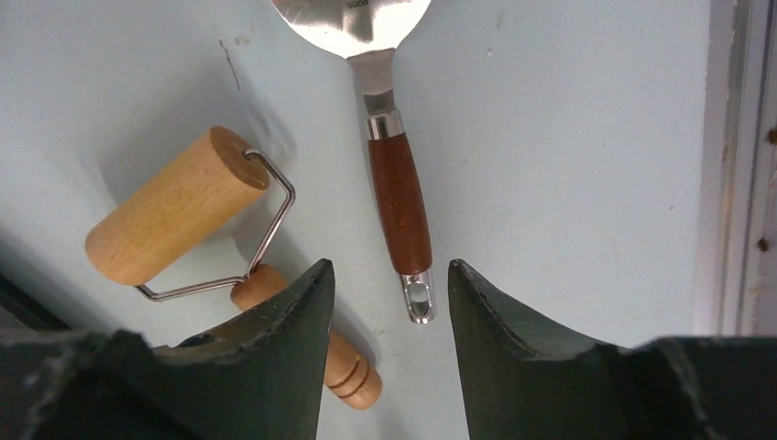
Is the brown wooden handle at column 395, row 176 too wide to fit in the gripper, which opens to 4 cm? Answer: No
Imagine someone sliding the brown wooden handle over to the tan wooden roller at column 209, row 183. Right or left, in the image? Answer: left
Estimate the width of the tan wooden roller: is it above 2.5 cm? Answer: Yes
